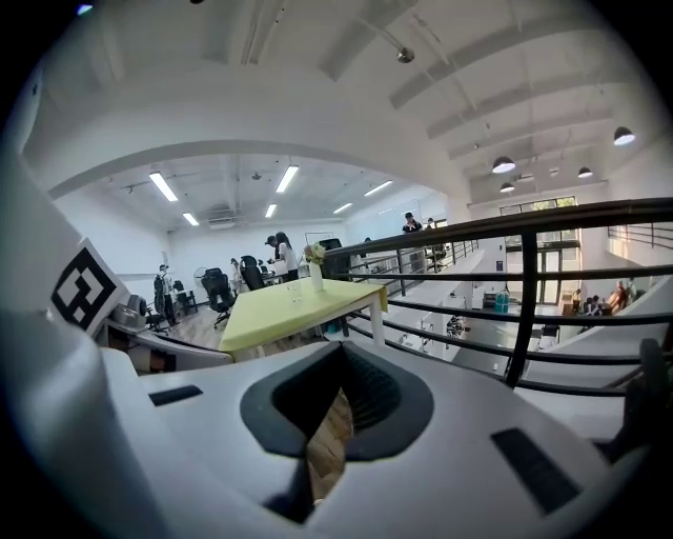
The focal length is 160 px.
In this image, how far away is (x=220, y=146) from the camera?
3.374ft

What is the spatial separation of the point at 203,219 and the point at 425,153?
7.180m

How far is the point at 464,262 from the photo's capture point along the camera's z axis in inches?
149.45

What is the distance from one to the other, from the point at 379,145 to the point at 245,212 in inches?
211.66

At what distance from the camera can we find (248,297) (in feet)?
4.001

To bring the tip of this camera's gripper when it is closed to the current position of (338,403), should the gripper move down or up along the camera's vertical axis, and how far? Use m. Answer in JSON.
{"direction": "down", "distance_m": 0.879}

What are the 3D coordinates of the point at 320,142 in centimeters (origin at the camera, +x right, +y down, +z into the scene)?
(-20.9, -136.3, 149.5)

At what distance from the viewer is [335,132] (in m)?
1.602

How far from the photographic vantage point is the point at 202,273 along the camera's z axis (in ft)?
15.826

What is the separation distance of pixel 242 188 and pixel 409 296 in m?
5.298

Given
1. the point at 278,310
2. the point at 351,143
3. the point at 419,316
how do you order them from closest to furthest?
the point at 278,310, the point at 351,143, the point at 419,316

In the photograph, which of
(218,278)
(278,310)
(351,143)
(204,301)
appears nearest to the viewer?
(278,310)

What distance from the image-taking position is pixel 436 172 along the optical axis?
3.228m

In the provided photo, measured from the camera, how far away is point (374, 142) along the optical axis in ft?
6.507

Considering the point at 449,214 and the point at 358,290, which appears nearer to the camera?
the point at 358,290

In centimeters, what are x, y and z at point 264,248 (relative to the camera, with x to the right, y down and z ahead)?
(-288.8, -64.2, 578.3)

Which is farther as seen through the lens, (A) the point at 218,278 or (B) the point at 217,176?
(B) the point at 217,176

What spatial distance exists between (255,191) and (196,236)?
286.7 cm

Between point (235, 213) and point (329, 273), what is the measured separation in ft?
18.351

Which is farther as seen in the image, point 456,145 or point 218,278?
point 456,145

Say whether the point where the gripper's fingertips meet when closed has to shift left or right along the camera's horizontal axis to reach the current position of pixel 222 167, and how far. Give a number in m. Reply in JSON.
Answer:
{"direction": "left", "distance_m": 2.788}

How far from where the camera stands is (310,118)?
1413 millimetres

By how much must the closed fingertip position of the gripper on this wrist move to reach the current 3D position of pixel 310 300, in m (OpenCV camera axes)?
(-0.145, 0.135, 0.725)

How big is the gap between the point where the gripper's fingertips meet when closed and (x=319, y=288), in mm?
920

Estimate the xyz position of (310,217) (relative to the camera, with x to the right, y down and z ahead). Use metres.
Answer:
(-1.171, -1.992, 6.339)

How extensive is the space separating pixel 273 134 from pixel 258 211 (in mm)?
5100

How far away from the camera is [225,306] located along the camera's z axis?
8.823 feet
